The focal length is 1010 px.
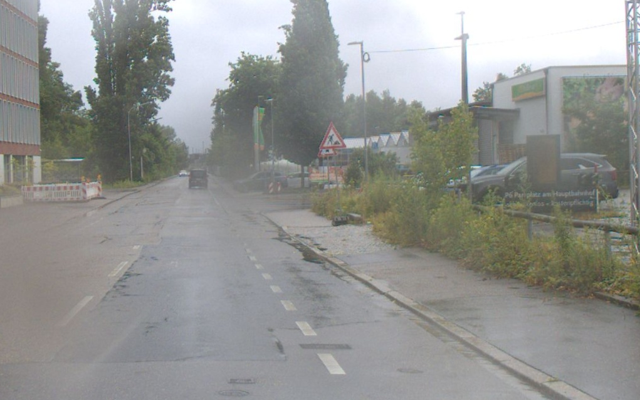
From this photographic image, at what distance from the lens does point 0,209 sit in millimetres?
54754

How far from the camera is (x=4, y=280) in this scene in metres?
16.7

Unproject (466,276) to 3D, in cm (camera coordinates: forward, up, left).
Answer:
(1582, -111, -223)

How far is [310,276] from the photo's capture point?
141ft

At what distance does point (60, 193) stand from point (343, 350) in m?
56.0

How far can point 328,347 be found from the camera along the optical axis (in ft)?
31.6

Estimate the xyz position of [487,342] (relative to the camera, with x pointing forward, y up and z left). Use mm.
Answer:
(9984, -1303, -1600)

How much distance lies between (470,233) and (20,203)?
153 ft

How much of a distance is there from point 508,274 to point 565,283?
2010 mm

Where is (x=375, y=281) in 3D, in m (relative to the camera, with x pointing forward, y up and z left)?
(15.77, -1.20, -0.85)

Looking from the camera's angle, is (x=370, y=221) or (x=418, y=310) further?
(x=370, y=221)

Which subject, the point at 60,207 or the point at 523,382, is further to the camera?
the point at 60,207

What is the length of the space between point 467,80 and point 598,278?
12617 millimetres

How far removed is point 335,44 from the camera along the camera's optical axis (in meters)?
73.9

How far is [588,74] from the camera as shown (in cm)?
7451

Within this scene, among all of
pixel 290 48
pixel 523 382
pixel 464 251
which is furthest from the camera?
pixel 290 48

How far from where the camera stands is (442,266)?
17.5 meters

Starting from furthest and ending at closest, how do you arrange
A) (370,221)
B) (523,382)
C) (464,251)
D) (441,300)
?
(370,221)
(464,251)
(441,300)
(523,382)

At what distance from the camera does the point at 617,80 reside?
2947 inches

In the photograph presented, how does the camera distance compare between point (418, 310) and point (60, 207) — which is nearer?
point (418, 310)

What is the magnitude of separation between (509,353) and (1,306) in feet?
23.4

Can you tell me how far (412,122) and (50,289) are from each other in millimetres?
11193

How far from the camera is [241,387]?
7552mm
